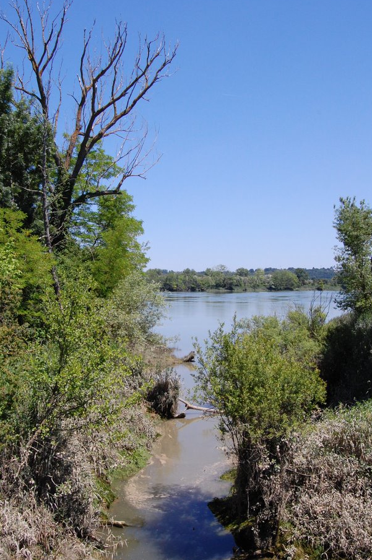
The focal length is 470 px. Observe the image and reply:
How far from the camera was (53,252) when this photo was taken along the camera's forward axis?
794 inches

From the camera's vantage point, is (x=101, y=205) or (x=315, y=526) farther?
(x=101, y=205)

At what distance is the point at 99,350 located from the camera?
35.5 ft

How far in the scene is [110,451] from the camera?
517 inches

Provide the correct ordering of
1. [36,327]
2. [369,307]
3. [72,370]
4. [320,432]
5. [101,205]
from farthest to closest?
[101,205]
[369,307]
[36,327]
[320,432]
[72,370]

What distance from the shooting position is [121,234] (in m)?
24.1

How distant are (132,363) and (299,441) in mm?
4125

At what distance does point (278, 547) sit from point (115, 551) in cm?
336

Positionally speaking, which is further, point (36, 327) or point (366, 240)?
point (366, 240)

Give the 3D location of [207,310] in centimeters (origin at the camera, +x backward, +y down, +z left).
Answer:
(-6256, 405, -279)

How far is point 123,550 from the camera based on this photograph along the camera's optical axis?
10106 millimetres

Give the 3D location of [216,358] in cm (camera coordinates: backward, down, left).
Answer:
(-1133, 189, -74)

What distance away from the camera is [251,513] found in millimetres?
10629

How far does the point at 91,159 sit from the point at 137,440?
19.5 m

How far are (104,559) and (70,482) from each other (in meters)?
1.68

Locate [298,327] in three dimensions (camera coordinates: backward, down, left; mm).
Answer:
(-23852, 2387, -5656)

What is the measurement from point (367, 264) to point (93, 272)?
15196 mm

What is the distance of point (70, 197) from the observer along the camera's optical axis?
2423cm

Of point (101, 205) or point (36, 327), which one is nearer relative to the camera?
point (36, 327)

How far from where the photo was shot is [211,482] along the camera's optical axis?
13.9 meters

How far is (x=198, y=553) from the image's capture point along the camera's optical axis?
1017cm

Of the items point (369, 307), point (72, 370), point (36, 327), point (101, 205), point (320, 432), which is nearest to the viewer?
point (72, 370)

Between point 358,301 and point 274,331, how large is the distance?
6656 mm
